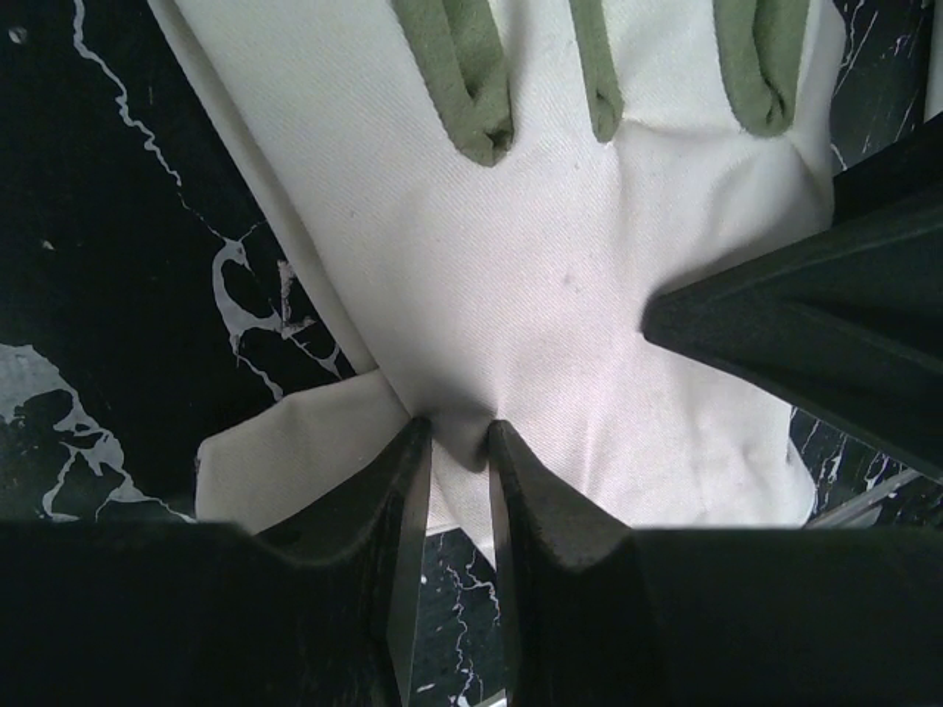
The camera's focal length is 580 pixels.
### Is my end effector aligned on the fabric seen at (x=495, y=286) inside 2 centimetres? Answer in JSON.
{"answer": false}

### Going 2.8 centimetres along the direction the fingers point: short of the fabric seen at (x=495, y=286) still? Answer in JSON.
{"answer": false}

